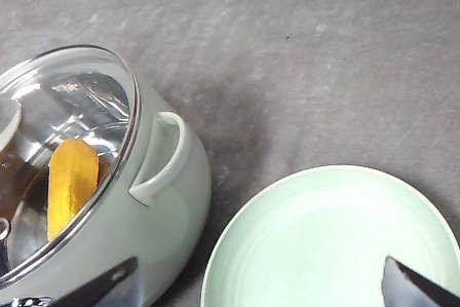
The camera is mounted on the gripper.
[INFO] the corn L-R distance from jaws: left by 17.9 cm
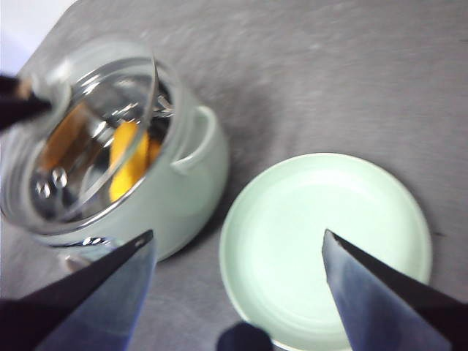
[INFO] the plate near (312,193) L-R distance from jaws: right by 8.2 cm
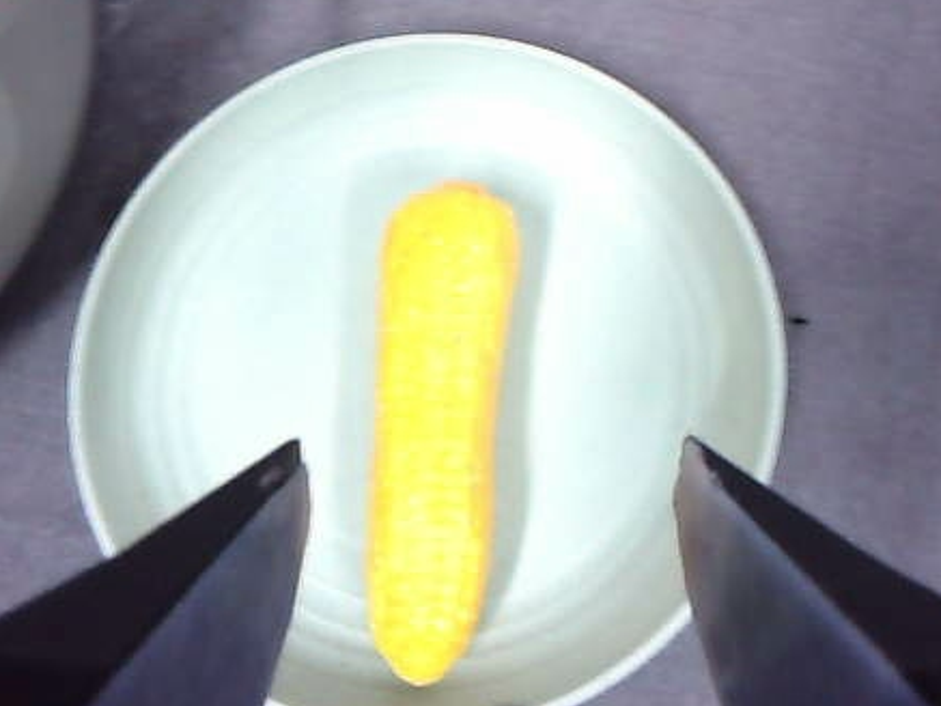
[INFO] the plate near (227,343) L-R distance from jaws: left by 8.2 cm
